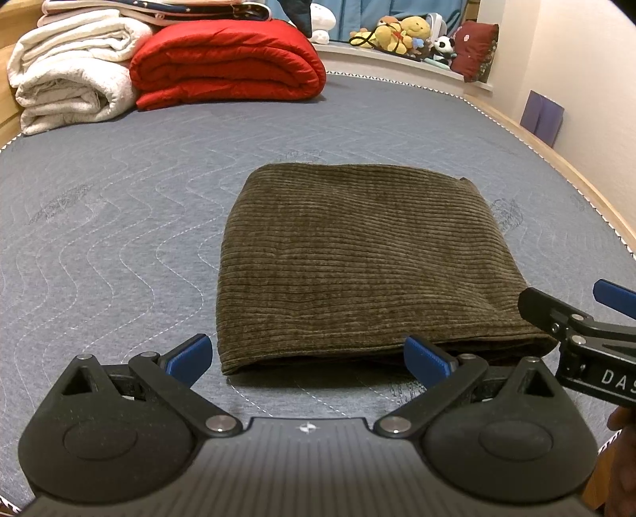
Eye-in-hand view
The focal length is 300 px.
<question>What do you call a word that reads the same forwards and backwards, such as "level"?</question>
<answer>A word that reads the same in both directions is called a palindrome.</answer>
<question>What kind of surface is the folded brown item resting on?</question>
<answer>A grey quilted bed surface</answer>
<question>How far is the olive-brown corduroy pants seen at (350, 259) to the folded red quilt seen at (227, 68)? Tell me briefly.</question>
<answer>About 0.719 m.</answer>
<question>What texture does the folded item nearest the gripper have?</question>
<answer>Ribbed, like corduroy</answer>
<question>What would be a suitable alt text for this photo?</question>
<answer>A robot gripper faces a folded brown ribbed garment on a bed, with bedding and plush toys behind it.</answer>
